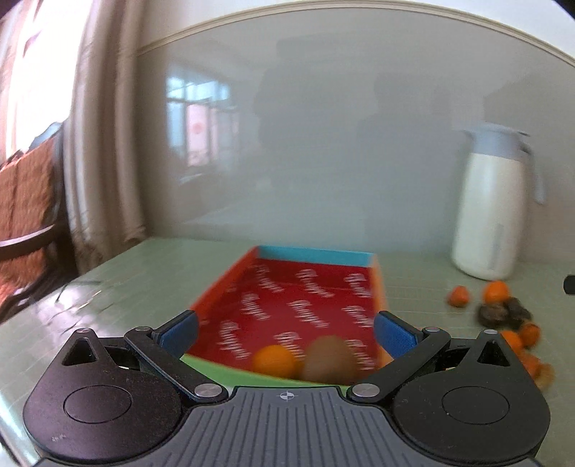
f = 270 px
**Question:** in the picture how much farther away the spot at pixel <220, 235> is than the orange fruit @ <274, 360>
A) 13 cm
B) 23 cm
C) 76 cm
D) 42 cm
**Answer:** D) 42 cm

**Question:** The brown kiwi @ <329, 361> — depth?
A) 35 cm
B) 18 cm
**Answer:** B) 18 cm

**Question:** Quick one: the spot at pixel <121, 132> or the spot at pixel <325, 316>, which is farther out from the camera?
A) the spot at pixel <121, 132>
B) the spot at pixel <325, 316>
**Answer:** A) the spot at pixel <121, 132>

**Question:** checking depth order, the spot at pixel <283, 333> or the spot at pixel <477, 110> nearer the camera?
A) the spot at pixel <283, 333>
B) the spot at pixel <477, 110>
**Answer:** A) the spot at pixel <283, 333>

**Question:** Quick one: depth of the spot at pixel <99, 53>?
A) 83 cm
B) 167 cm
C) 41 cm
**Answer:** C) 41 cm

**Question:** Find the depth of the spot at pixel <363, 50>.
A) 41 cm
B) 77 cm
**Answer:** A) 41 cm

